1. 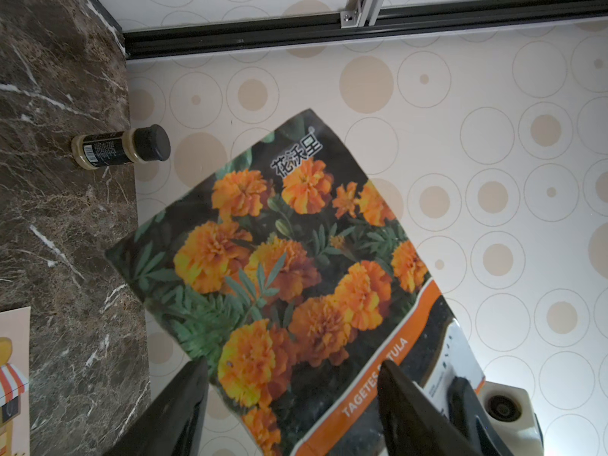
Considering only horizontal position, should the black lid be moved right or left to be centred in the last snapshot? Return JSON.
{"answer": "right"}
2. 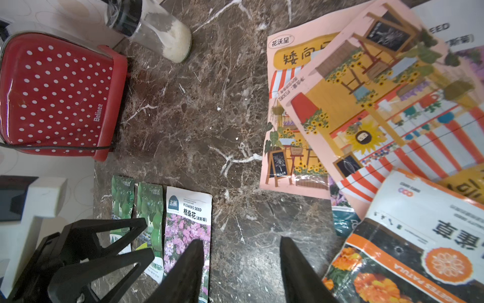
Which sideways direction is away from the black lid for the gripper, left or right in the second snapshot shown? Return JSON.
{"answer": "right"}
